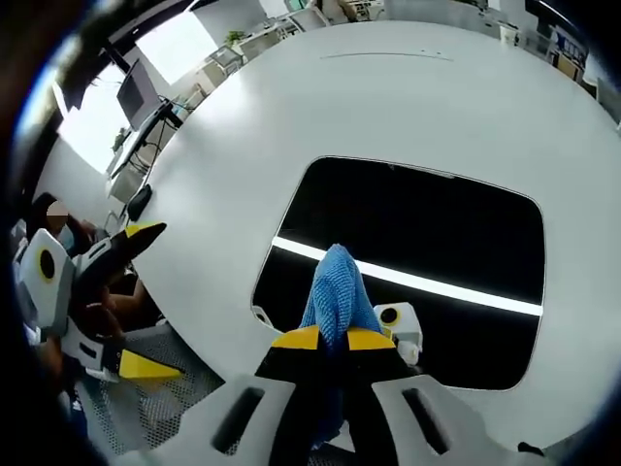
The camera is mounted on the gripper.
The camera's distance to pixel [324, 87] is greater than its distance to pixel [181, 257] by 49 mm.
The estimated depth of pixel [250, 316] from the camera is 157 mm.
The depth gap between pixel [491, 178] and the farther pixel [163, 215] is 145 mm.
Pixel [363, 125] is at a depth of 202 mm.
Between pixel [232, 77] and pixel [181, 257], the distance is 724 mm.
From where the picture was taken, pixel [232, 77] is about 542 mm away.
